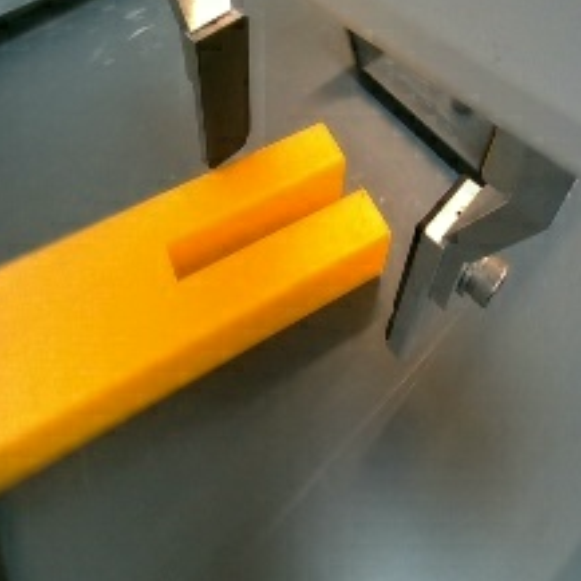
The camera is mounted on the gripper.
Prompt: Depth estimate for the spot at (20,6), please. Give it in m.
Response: roughly 0.23 metres

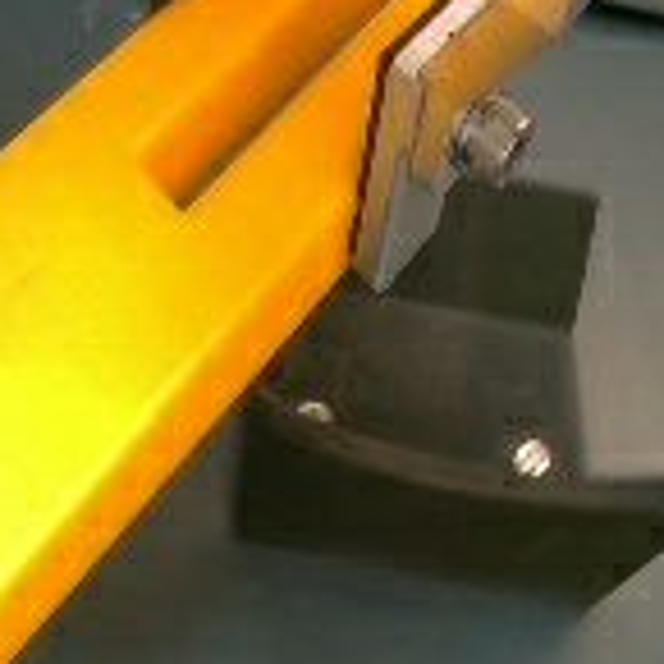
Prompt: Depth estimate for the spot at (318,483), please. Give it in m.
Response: roughly 0.21 metres

